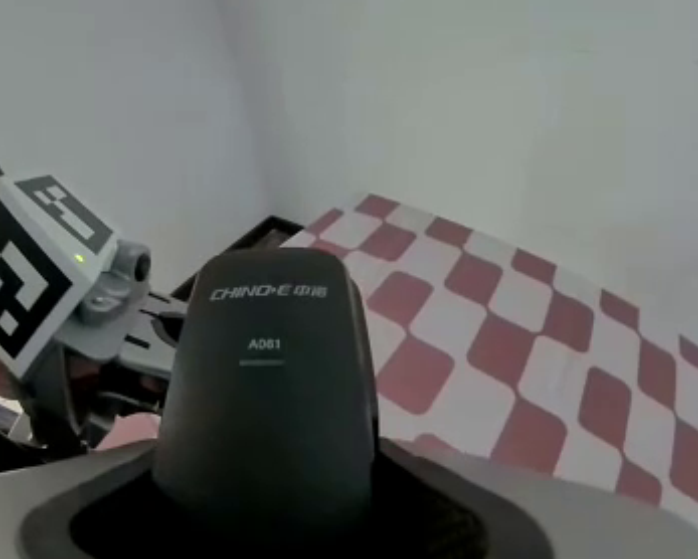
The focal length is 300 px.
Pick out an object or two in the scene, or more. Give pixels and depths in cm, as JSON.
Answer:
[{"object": "black telephone handset", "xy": [264, 358], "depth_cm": 8.6}]

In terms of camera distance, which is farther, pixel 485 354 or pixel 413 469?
pixel 485 354

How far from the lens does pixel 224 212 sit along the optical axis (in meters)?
1.409

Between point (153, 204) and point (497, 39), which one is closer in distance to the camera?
point (497, 39)

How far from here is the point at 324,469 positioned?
7.2 cm

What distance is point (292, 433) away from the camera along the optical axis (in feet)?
0.246

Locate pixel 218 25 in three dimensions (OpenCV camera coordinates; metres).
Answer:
(-0.483, -1.078, 0.976)

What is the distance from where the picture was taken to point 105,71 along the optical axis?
0.709 metres

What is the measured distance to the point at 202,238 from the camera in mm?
1358

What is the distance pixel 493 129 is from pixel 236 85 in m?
1.067

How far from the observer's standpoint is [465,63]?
2.492 ft

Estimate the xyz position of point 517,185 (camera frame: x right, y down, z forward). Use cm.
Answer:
(52.8, -28.4, 90.7)

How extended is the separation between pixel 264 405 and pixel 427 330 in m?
0.314

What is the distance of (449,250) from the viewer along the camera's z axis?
469mm

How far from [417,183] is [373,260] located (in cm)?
74.8

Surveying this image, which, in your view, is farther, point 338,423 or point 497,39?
point 497,39

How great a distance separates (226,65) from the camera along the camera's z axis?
3.583 ft

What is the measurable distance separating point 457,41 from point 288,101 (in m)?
0.694
